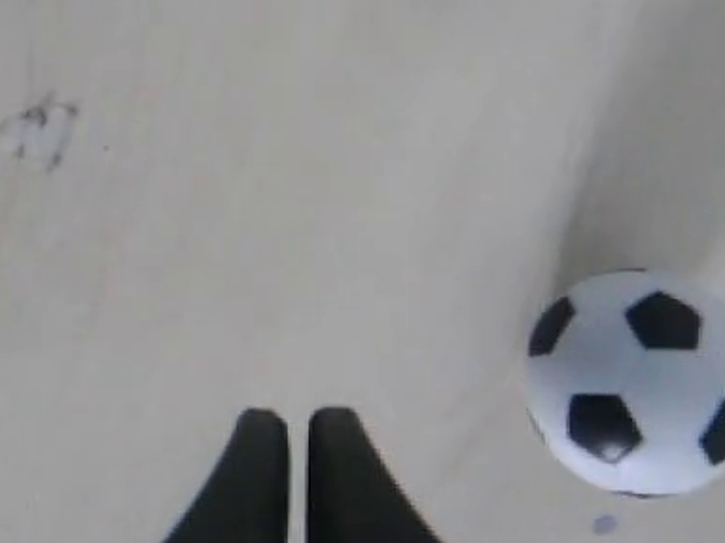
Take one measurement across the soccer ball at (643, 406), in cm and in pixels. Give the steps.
Actual span ≈ 3.4 cm
Endpoints: (643, 271), (643, 496)
Span in the image = 496 - 271 = 225 px
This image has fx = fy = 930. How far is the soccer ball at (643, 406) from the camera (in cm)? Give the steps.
Distance from the camera = focal length * actual span / span in the image = 930 * 3.4 / 225 = 14.1 cm
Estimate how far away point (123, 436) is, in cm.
15.8
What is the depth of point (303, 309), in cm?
15.7
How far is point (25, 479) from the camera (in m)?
0.157
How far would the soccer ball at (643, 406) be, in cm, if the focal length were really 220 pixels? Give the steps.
Distance from the camera = focal length * actual span / span in the image = 220 * 3.4 / 225 = 3.3 cm
